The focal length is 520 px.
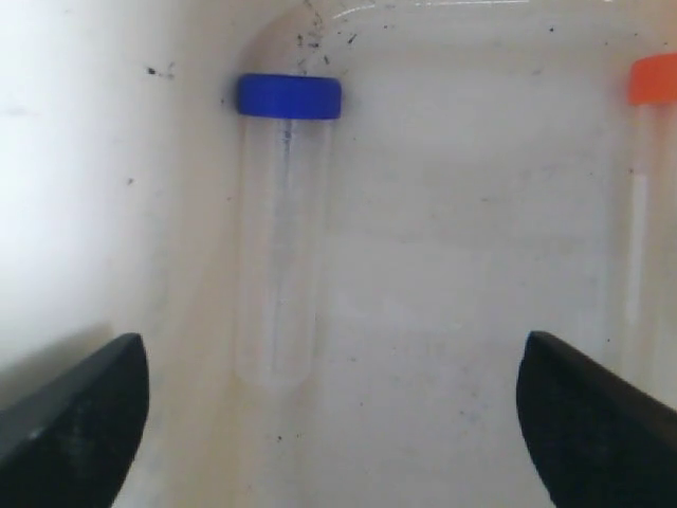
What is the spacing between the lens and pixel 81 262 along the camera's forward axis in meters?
0.122

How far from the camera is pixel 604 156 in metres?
0.172

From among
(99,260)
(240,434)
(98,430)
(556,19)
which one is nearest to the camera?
(98,430)

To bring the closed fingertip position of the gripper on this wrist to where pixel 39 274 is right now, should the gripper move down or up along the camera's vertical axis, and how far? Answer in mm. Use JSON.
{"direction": "up", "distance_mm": 23}

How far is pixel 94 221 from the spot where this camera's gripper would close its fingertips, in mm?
67

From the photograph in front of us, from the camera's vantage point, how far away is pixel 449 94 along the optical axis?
0.183 meters

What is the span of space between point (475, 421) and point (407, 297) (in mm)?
51

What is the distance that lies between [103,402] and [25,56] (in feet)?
0.222

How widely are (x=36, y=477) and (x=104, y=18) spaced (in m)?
0.094

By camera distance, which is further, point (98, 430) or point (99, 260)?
point (99, 260)

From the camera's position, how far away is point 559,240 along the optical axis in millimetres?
179

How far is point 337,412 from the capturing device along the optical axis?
206mm

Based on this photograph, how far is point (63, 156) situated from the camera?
0.114 m

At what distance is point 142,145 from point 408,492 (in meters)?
0.160

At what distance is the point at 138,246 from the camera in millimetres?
141

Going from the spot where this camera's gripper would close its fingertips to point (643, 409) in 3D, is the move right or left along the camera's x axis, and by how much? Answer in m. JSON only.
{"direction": "right", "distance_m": 0.050}

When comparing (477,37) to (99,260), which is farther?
(477,37)

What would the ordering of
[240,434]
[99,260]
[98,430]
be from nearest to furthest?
[98,430] < [99,260] < [240,434]

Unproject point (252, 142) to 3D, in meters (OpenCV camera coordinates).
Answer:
(-0.030, -0.032, 0.188)

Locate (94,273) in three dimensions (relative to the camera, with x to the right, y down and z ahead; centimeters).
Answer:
(-5.8, 1.0, 12.6)

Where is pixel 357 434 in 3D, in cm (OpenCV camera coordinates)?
(0.8, 7.9, 20.5)

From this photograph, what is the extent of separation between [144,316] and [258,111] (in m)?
0.074

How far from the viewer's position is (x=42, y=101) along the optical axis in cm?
10.7

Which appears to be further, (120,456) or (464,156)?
(464,156)

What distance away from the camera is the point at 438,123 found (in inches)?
7.28

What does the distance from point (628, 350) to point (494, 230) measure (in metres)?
0.059

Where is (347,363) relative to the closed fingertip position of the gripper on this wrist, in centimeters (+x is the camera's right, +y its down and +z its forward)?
(0.5, 1.9, 8.3)
